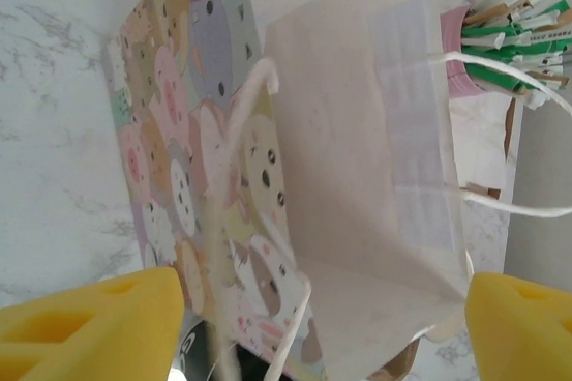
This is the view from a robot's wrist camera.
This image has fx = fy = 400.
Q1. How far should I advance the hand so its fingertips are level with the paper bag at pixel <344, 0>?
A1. 206 mm

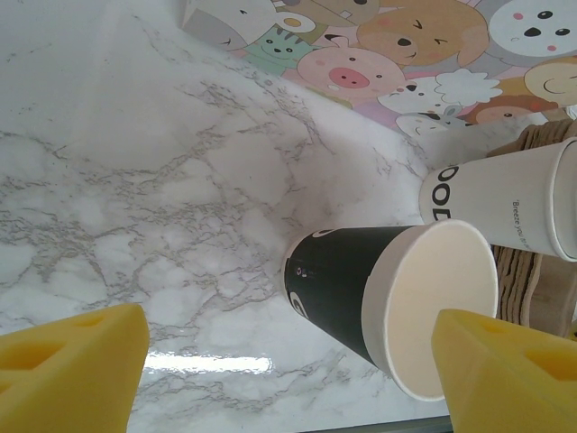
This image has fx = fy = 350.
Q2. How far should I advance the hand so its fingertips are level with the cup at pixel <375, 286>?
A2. 52 mm

